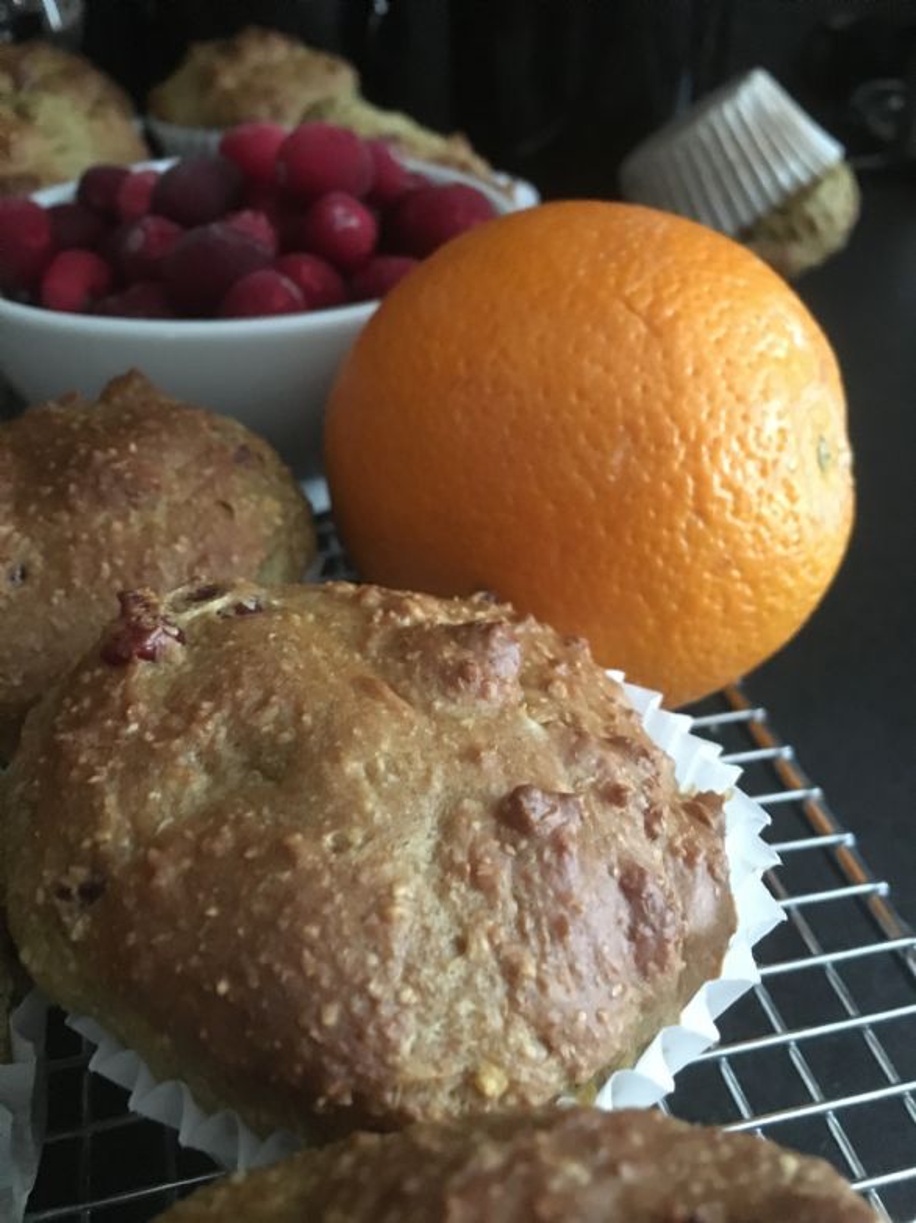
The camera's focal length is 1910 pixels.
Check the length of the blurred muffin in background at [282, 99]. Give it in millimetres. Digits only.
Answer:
70
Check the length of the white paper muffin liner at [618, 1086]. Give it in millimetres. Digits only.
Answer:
79
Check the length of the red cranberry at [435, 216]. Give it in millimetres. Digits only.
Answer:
17
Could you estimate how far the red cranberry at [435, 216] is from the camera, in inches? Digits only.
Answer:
12.3
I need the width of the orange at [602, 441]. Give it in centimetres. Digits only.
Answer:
6.9
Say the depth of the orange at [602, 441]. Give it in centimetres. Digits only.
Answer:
24.7
